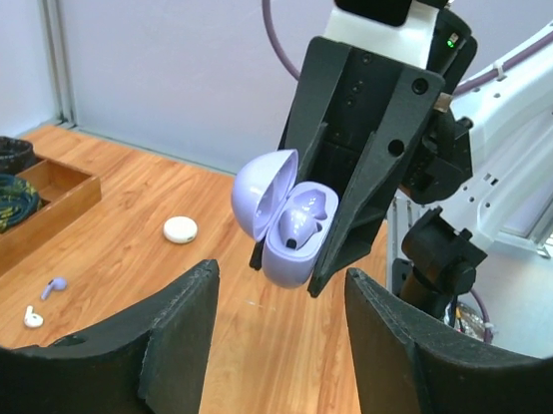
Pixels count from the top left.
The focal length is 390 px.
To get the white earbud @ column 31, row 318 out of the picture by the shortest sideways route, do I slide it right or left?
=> Left.
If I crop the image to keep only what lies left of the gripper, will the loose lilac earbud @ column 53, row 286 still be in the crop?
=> Yes.
